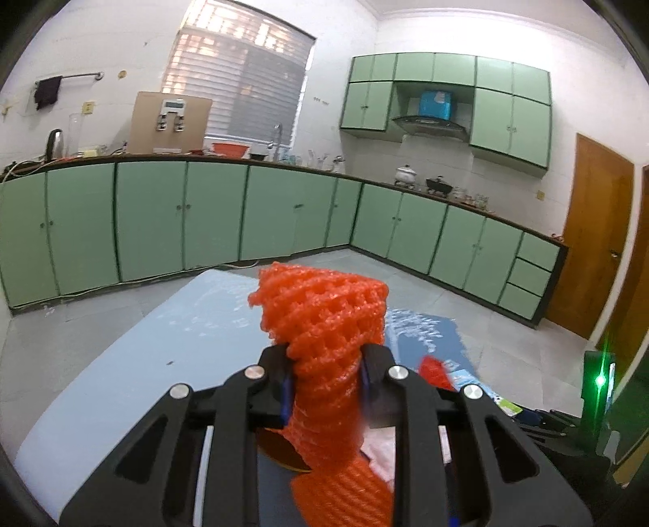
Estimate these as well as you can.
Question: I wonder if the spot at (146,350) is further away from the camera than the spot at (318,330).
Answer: yes

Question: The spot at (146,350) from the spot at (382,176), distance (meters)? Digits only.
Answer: 3.09

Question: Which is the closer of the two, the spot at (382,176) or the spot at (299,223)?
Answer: spot at (299,223)

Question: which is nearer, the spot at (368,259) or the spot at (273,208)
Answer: spot at (273,208)

